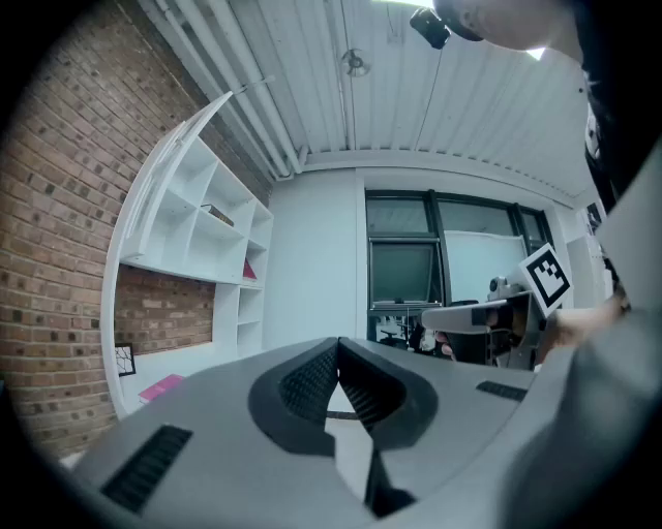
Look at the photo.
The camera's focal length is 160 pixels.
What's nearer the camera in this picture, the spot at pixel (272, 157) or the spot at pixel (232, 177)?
The spot at pixel (232, 177)
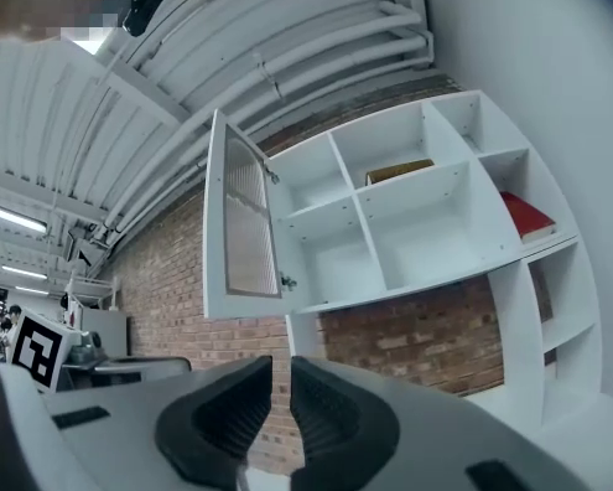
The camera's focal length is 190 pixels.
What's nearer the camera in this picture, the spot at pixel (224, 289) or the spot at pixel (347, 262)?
The spot at pixel (224, 289)
